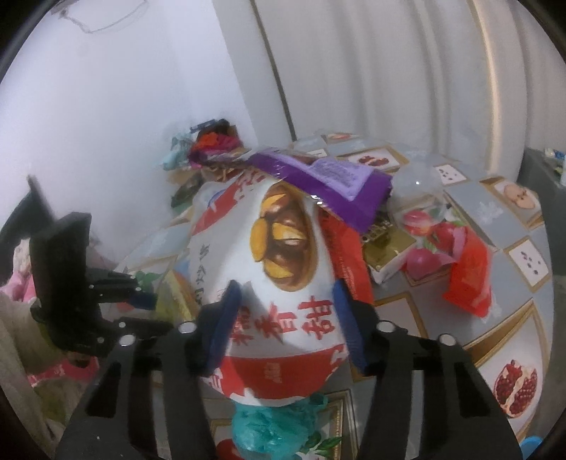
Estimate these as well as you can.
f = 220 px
**Question:** Let me know the depth of point (127, 108).
**Answer:** 97.3 centimeters from the camera.

**Question:** Let me know the depth of point (132, 236).
**Answer:** 135.5 centimeters from the camera.

**Question:** Let me know the depth of point (279, 207).
**Answer:** 13.8 centimeters from the camera.

**Question:** Let me know the depth of point (117, 134).
**Answer:** 100.1 centimeters from the camera.

**Question:** Let me know the depth of point (330, 99).
**Answer:** 103.4 centimeters from the camera.

**Question:** Let me know the depth of point (128, 235).
**Answer:** 132.9 centimeters from the camera.

**Question:** Depth reading at point (216, 141)?
**Answer:** About 120.8 centimeters from the camera.

**Question:** In three-dimensional space, how far apart are point (330, 99) and point (216, 141)?
**Answer:** I'd say 72.3 centimeters.

